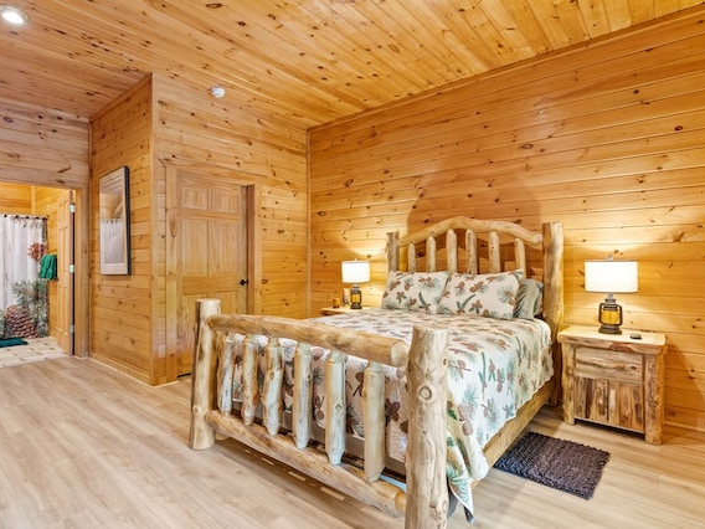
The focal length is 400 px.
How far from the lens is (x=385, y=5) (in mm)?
2662

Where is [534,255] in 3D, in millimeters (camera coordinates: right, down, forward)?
(1509, -78, 3416)

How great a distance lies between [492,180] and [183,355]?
10.9ft

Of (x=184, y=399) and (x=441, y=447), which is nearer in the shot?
(x=441, y=447)

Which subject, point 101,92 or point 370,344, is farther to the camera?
point 101,92

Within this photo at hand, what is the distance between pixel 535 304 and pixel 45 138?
16.9ft

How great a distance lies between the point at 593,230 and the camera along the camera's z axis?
10.3ft

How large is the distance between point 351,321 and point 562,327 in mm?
1683

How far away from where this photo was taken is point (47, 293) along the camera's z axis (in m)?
5.90

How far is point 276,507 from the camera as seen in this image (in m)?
1.83

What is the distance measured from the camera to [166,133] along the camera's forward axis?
3.64 meters

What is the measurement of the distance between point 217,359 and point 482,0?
9.21ft

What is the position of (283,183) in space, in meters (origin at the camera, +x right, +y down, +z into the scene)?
(-0.83, -0.98, 4.80)

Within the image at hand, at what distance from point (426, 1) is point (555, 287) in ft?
7.29

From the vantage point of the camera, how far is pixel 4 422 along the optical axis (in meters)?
2.68

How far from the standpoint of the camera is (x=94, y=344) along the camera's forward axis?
4.46 metres

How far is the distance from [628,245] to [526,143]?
44.5 inches

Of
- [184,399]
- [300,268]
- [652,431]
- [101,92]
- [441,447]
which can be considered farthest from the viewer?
[300,268]

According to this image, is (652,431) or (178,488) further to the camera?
(652,431)

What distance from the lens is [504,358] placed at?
2167 mm

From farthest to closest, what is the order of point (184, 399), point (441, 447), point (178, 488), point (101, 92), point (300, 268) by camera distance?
point (300, 268) > point (101, 92) > point (184, 399) > point (178, 488) > point (441, 447)

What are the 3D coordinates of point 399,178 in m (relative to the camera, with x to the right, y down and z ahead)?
(0.49, -0.91, 4.26)

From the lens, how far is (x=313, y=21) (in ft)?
9.27
